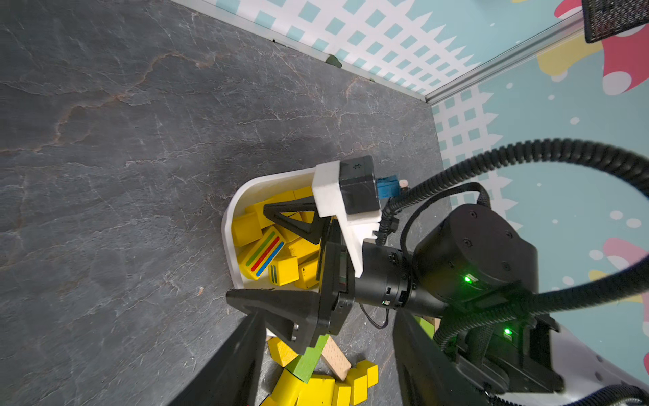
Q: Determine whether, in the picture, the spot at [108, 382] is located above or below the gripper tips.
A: below
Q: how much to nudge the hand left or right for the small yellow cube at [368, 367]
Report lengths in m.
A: right: 0.066
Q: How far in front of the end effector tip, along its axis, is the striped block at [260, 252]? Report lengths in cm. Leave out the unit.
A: 15.0
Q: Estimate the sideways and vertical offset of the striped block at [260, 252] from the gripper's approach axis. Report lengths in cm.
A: left: 7.9, down: 8.9
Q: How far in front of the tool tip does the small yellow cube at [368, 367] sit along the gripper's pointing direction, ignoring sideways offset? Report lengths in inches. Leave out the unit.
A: 5.8
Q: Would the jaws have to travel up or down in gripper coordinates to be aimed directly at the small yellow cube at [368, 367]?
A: down
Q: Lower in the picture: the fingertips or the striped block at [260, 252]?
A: the fingertips
